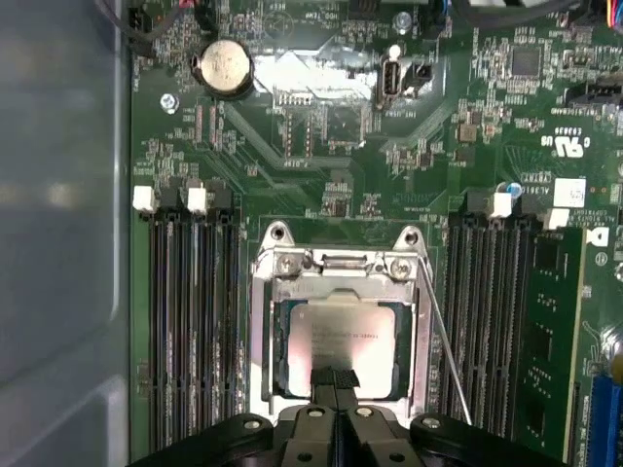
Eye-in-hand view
Let me check the distance from the surface at (16,321) to the surface at (17,241). In inches, please.
=> They're about 0.9 in apart.
In three-dimensional space, how far apart are the thin lever located at (447,344) and the cpu located at (341,330), in inches?
=> Straight line: 1.9 in.
So is the thin lever located at (447,344) further from the camera than 5 in, would you say? Yes or no?
=> Yes
What distance separates the cpu located at (341,330) from the camera, in inches?
=> Roughly 6.2 in.
